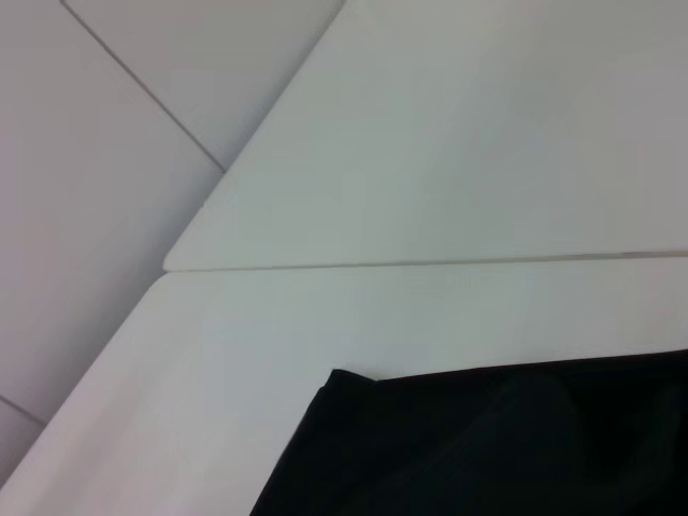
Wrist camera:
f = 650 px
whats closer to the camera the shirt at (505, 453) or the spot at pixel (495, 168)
the shirt at (505, 453)
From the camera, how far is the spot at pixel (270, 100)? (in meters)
0.972 m
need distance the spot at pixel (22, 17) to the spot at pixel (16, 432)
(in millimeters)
476 mm
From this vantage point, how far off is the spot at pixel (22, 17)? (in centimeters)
73.2 cm
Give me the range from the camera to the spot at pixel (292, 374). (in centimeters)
50.9 cm
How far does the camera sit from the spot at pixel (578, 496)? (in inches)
12.2 in
